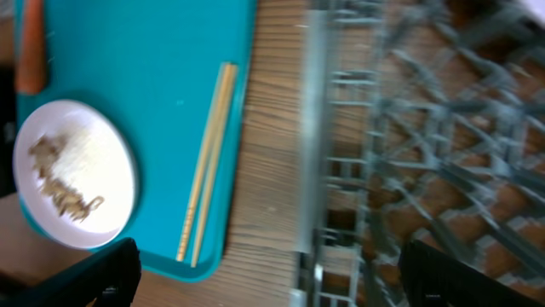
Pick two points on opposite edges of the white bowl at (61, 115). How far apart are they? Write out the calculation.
True span ≈ 18.6 cm
Edges: (36, 109), (112, 238)
Span in the image = sqrt((112 - 36)^2 + (238 - 109)^2) = 150 px
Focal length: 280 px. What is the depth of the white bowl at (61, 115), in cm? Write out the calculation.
Depth = focal length * true span / span in the image = 280 * 18.6 / 150 = 34.7 cm
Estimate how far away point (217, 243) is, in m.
0.311
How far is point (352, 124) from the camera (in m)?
0.261
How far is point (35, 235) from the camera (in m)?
0.401
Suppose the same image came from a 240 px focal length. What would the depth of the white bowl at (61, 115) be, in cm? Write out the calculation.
Depth = focal length * true span / span in the image = 240 * 18.6 / 150 = 29.8 cm
